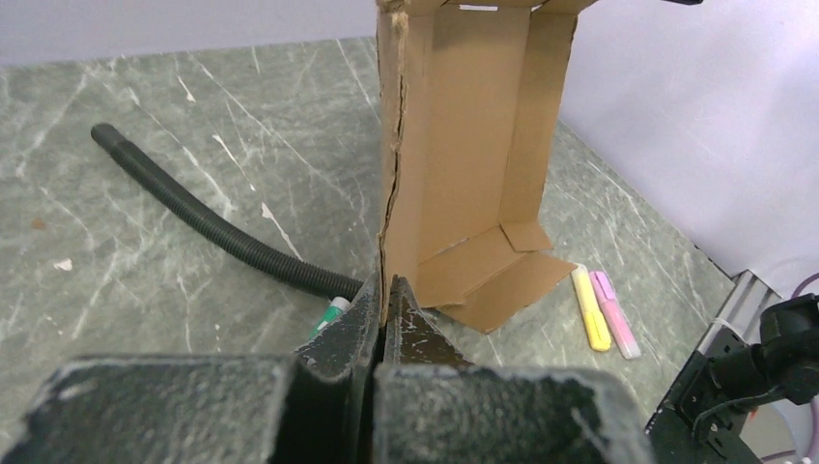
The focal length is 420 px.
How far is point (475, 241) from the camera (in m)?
0.508
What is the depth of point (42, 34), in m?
0.451
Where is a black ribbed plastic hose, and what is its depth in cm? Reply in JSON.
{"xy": [299, 275], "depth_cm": 40.8}
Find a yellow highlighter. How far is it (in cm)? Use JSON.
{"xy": [592, 316], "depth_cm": 50.3}
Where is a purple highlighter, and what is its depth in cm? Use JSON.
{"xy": [604, 292], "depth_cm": 53.4}
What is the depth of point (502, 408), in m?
0.032
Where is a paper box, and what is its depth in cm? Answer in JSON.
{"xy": [473, 58], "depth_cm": 38.9}
